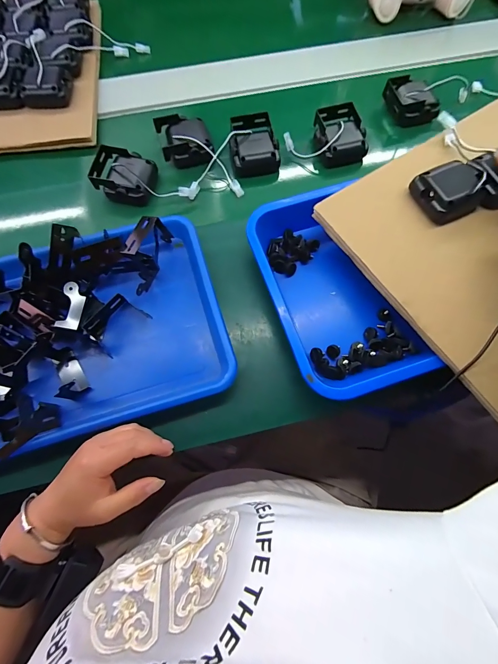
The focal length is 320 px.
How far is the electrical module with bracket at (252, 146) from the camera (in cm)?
49.4
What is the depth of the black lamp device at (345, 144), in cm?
50.5
